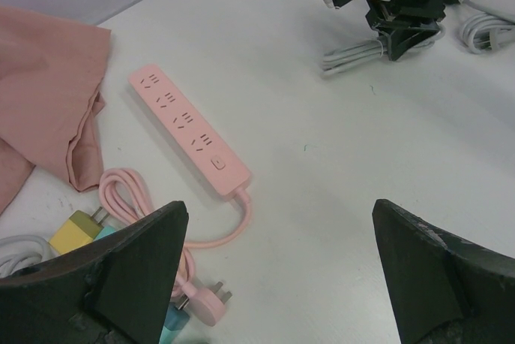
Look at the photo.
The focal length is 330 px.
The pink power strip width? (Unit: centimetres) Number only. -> 4.5
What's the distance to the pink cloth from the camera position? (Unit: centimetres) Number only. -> 40.7
